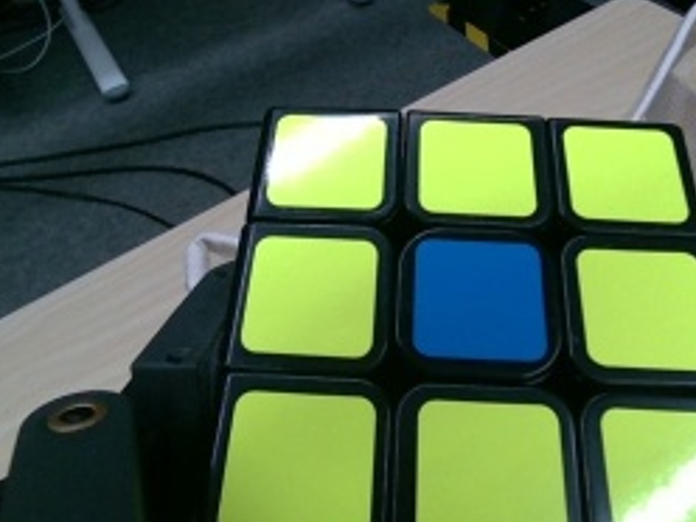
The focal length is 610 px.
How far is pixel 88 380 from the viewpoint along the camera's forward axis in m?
0.39

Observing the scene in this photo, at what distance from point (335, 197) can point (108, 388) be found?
34.2cm

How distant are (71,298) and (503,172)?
40.7 centimetres

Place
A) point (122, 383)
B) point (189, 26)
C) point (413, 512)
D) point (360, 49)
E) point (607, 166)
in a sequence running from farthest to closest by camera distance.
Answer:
1. point (189, 26)
2. point (360, 49)
3. point (122, 383)
4. point (607, 166)
5. point (413, 512)

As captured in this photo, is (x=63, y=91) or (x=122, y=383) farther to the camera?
(x=63, y=91)

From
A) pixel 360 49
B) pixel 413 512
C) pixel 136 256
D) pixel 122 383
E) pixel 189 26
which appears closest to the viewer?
pixel 413 512

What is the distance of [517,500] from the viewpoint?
6.3cm

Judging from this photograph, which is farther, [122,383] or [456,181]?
[122,383]

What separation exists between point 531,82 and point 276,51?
1386 millimetres

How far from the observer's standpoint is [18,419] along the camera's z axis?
0.38 meters

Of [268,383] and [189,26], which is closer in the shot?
[268,383]

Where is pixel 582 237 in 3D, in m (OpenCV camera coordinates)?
(0.031, -0.003, 0.079)

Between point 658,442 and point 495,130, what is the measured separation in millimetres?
48

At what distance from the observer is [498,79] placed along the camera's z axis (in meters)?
0.53

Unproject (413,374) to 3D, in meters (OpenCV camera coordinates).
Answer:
(0.008, 0.014, 0.072)

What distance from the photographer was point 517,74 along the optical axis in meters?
0.53

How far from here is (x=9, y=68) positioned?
73.65 inches

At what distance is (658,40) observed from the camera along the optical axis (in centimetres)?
54.2

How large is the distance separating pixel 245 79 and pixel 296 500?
1.75 meters

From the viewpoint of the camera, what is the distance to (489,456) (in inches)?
2.59

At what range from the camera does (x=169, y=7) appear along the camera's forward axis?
78.81 inches

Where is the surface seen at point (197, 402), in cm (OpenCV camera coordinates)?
(-1.7, 1.6, 7.2)
